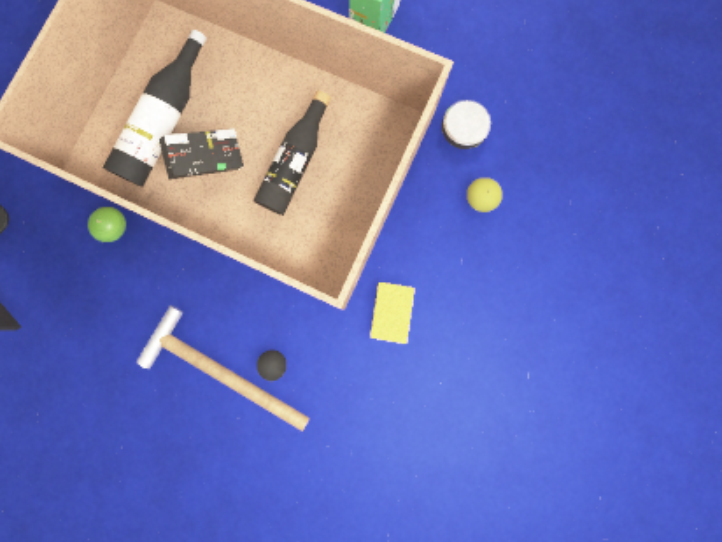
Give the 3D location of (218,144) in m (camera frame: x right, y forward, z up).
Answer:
(-0.254, 0.989, 0.224)

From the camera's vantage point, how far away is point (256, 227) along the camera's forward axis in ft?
3.381

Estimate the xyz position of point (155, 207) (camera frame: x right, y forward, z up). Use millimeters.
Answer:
(-380, 1032, 117)

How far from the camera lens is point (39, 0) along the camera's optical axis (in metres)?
1.064

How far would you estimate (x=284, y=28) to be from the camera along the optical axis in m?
0.944

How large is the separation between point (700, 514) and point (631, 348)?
278 mm

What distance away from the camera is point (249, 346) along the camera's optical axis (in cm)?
101.8

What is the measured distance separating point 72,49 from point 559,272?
0.919 m

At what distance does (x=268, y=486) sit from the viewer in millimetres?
1002

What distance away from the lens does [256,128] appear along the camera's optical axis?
1.044 meters

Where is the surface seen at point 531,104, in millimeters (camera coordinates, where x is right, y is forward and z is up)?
(317, 1052, 311)

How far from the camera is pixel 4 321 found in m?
0.906

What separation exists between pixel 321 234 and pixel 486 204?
294 mm

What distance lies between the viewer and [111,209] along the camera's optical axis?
98.9cm

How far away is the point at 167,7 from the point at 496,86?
656mm

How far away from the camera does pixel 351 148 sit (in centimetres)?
104.2
